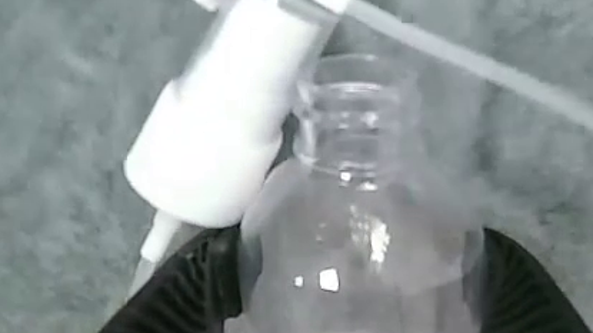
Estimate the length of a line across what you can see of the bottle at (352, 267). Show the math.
Real size ~ 4.5 cm
Endpoints: (239, 267), (483, 267)
Size in pixels = 483 - 239 = 244 px
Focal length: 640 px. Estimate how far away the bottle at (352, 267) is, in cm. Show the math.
Depth = focal length * real size / size in pixels = 640 * 4.5 / 244 = 11.8 cm
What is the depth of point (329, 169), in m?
0.116
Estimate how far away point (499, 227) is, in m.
0.143
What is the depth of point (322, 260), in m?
0.112
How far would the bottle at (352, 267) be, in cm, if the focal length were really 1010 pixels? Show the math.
Depth = focal length * real size / size in pixels = 1010 * 4.5 / 244 = 18.6 cm
